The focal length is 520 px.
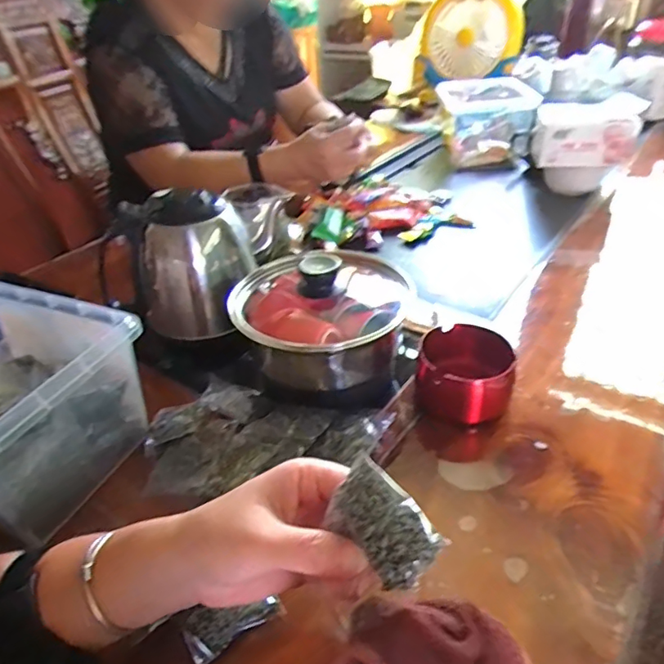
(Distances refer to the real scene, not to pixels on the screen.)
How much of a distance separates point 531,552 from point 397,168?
0.811 metres

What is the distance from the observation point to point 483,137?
100.7 cm

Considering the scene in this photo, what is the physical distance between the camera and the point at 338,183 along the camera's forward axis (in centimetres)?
89.2

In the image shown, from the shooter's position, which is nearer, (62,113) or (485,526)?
(485,526)

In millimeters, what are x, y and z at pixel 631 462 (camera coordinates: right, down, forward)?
(235, 102, 408)

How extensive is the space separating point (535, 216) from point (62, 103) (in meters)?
1.066

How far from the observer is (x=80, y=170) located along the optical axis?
1268mm

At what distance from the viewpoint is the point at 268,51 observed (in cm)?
104.2

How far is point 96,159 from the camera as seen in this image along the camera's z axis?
4.116 feet

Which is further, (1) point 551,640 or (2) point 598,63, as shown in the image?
(2) point 598,63

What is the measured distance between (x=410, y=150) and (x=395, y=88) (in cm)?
81.0

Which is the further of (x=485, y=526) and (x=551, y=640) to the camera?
(x=485, y=526)

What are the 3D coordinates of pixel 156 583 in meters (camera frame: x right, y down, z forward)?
(-0.091, 0.130, 0.269)

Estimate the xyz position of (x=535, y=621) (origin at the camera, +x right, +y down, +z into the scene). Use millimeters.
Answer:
(124, 177, 319)

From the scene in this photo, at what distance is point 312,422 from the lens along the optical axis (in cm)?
45.0

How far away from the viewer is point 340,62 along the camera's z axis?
215.0 cm

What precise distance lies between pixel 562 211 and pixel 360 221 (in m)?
0.401

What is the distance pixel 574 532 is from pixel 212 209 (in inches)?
16.78

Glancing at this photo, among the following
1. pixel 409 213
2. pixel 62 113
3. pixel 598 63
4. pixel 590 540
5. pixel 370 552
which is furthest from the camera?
pixel 62 113

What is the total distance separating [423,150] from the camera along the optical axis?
1.085 meters

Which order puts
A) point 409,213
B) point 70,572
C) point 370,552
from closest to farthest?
point 370,552 → point 70,572 → point 409,213

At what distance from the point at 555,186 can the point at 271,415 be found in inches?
27.40

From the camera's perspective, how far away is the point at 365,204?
2.713ft
